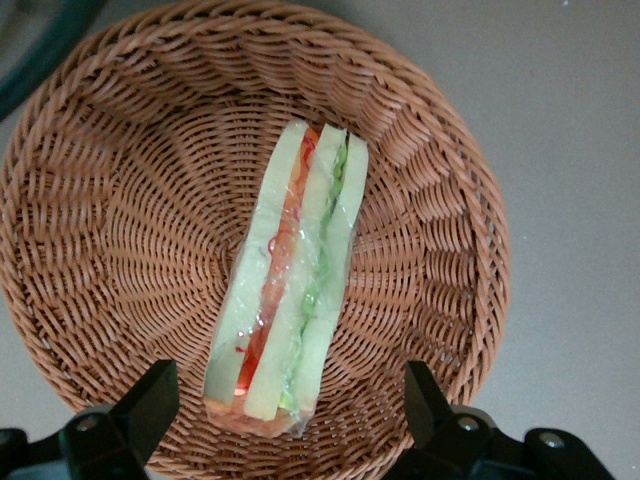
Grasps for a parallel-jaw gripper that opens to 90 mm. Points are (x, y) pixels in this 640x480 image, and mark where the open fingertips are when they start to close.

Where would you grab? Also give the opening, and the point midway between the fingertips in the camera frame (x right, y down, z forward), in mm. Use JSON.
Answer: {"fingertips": [[186, 298], [352, 398]], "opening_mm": 84, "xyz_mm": [-23, 45, 168]}

